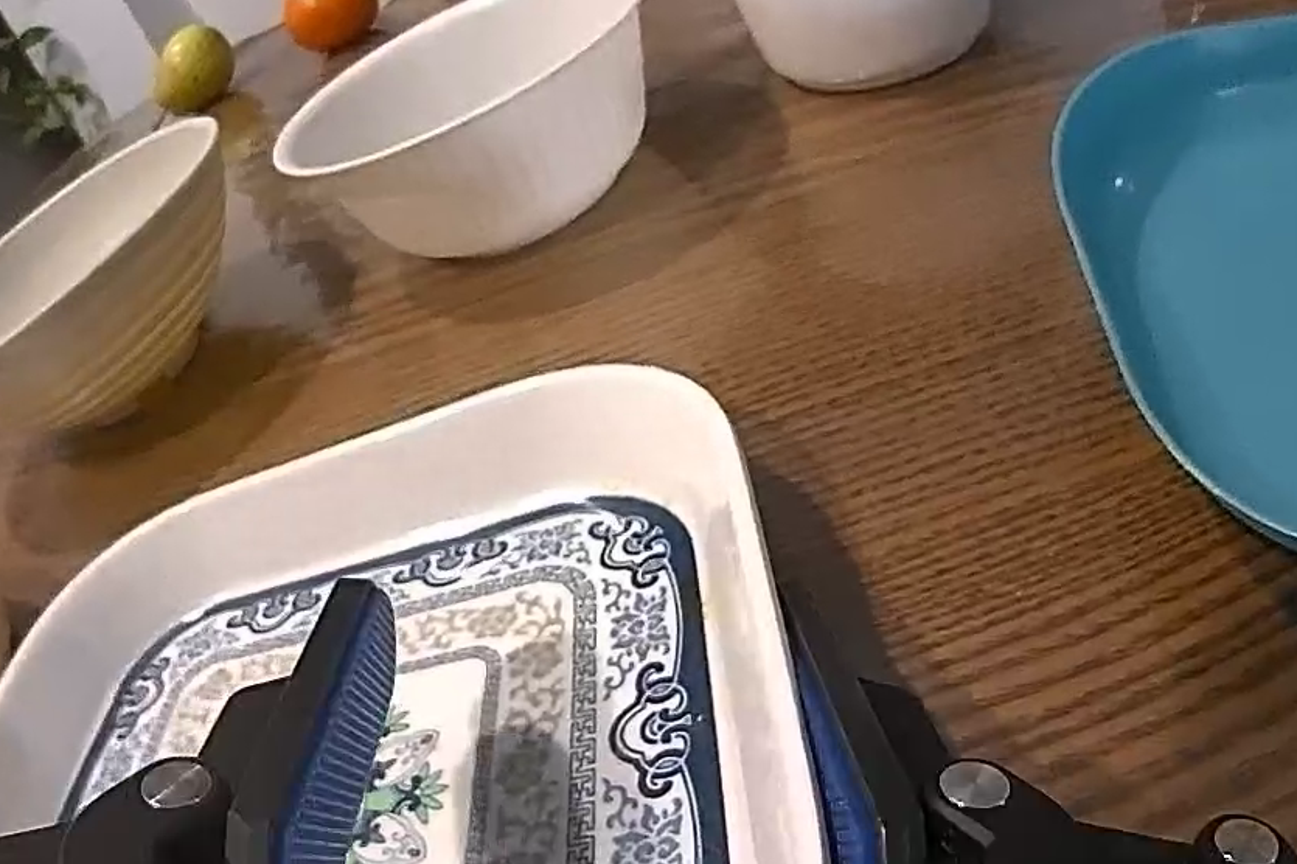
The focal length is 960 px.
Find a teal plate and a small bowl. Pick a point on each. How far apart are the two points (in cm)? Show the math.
Teal plate: at (1279, 227), depth ≈ 13.5 cm
Small bowl: at (494, 121), depth ≈ 21.0 cm
Difference in the image plane ≈ 14.6 cm
Depth difference = 21.0 − 13.5 = 7.5 cm
Straight-line distance = √(difference in the image plane² + depth difference²) = √(14.6² + 7.5²) = 16.4 cm
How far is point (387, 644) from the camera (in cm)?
11.3
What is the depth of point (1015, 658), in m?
0.112
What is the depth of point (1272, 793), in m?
0.080
